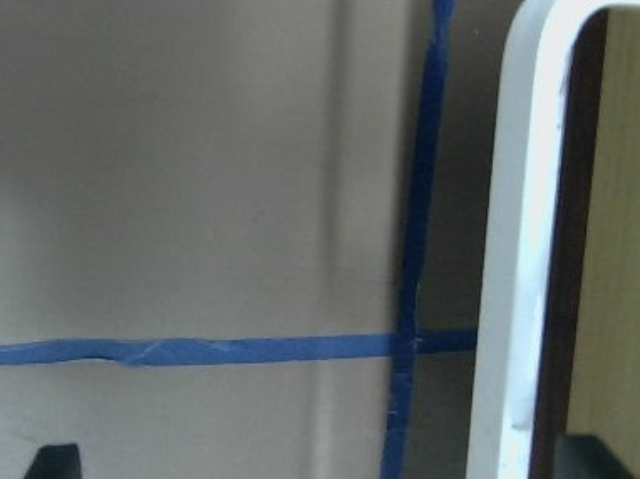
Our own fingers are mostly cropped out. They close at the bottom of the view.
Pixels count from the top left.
remaining fingertip advance to the white bent-bar handle located at column 525, row 277: 1.7 centimeters.
side shift to align with the white bent-bar handle located at column 525, row 277: 4.8 centimeters right.
